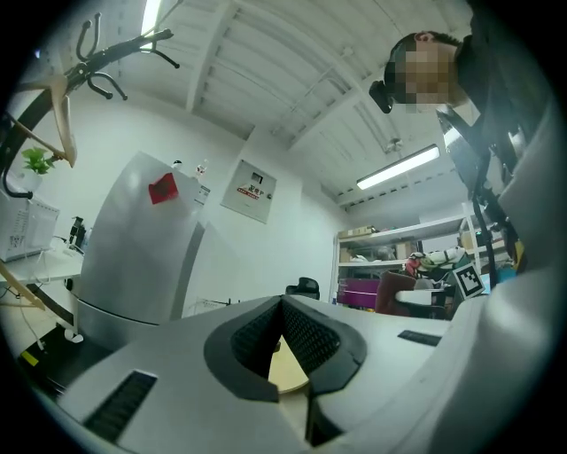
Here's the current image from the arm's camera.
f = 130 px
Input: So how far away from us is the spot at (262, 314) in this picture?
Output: Approximately 8.0 cm.
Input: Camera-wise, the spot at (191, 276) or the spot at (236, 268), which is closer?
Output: Closer: the spot at (191, 276)
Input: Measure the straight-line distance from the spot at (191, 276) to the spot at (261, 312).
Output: Approximately 107.2 cm.
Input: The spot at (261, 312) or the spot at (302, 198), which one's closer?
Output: The nearer one is the spot at (261, 312).
